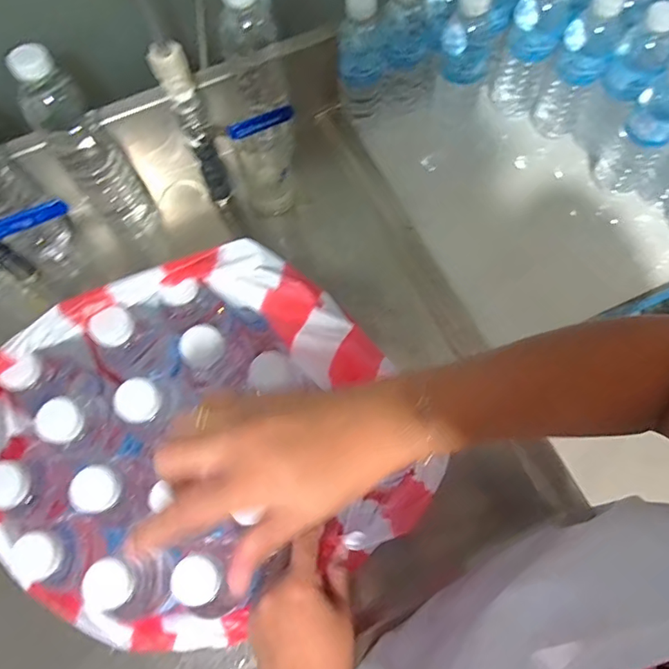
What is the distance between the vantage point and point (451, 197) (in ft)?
2.19

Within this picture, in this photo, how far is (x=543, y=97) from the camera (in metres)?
0.69

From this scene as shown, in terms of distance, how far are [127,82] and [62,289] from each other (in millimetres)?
264

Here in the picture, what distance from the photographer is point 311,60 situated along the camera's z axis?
690 mm

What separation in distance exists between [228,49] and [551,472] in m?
0.54

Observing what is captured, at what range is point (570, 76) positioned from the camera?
0.62m

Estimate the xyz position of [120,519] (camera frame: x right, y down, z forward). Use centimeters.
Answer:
(-17.6, 15.4, 40.2)

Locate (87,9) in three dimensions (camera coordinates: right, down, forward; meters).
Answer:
(-0.266, -0.348, 0.574)

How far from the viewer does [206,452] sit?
0.821ft

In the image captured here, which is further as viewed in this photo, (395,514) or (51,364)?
(51,364)

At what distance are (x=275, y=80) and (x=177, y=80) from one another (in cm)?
12.8

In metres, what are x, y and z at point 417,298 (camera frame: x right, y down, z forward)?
(0.096, -0.040, 0.576)

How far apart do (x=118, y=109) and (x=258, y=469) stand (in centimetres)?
49.6

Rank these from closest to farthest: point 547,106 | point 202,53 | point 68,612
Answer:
1. point 68,612
2. point 202,53
3. point 547,106

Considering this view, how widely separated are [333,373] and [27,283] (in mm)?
458

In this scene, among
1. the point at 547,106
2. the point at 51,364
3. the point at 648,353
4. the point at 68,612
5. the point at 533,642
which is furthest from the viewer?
the point at 547,106

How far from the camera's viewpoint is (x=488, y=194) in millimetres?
670

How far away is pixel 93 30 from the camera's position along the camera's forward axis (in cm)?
58.5

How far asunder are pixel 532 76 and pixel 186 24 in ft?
1.46

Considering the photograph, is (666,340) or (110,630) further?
(110,630)

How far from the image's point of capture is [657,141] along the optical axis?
56.5 cm

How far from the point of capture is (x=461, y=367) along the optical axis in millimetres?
285

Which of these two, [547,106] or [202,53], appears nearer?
[202,53]
